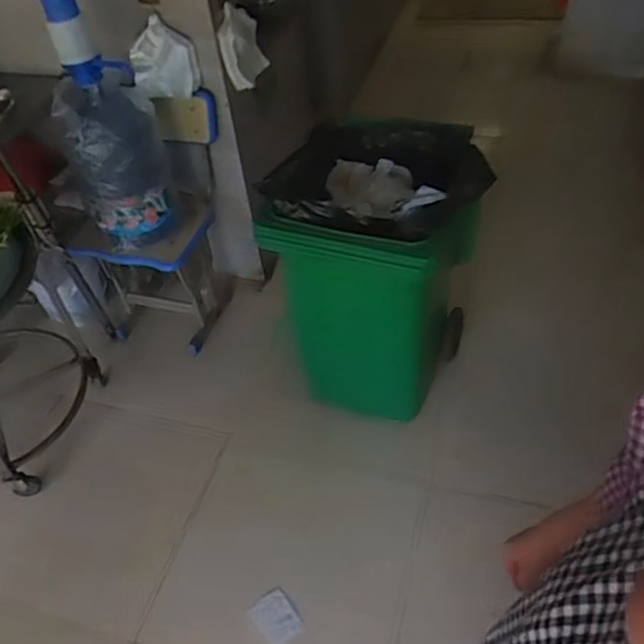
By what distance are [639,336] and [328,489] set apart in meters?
1.30

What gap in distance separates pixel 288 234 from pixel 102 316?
3.437 feet

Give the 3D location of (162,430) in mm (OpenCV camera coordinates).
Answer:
(-488, 333, 1911)

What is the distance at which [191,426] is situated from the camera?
191.6 cm

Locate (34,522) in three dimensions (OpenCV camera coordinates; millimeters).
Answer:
(-748, 522, 1629)

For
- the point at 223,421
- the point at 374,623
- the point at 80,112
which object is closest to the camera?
the point at 374,623

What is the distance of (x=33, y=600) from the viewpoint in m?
1.52

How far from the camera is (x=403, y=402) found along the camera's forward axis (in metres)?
1.87

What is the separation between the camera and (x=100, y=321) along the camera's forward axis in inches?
86.92

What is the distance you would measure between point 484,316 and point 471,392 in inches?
11.95

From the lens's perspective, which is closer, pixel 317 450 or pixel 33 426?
pixel 317 450

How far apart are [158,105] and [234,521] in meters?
1.21

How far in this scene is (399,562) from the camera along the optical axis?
5.097 ft

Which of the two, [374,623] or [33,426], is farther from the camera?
[33,426]

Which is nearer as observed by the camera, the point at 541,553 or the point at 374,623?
the point at 541,553

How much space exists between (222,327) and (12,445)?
764 millimetres

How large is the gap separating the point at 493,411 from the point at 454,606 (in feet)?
2.14

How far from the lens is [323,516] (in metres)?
1.66

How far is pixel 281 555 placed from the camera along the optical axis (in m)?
1.58

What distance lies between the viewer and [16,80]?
1.87 metres

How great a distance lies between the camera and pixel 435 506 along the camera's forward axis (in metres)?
1.66

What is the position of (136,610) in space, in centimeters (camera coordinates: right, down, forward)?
(-44.5, 69.1, 149.6)

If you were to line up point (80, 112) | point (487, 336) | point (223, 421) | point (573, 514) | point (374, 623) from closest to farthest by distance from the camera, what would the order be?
point (573, 514) < point (374, 623) < point (80, 112) < point (223, 421) < point (487, 336)
